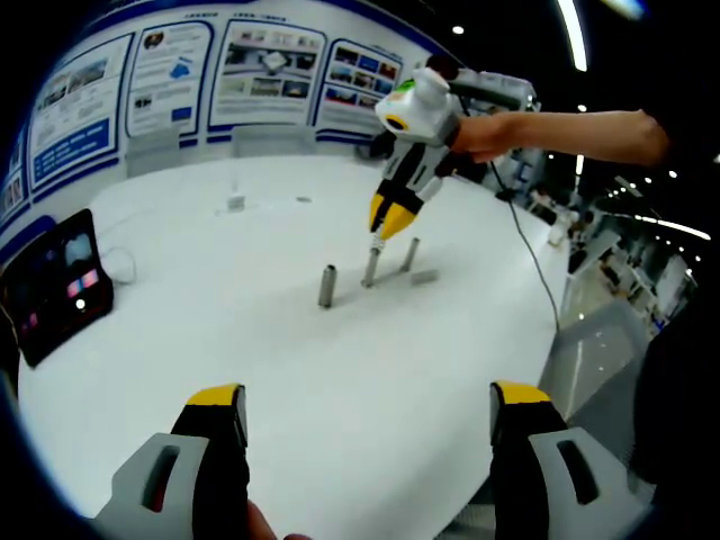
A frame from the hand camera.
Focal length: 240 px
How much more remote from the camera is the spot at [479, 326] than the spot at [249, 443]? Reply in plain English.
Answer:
Relative to the spot at [249, 443], the spot at [479, 326] is further back by 173 millimeters.
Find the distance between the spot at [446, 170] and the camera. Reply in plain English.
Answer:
Seen from the camera, the spot at [446, 170] lies at a depth of 232 millimeters.
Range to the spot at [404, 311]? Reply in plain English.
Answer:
As far as I can tell, the spot at [404, 311] is 310 millimeters from the camera.
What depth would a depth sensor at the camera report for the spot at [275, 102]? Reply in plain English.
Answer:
Seen from the camera, the spot at [275, 102] lies at a depth of 1575 millimeters.
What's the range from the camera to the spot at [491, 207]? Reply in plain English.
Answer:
Seen from the camera, the spot at [491, 207] lies at a depth of 1038 millimeters.
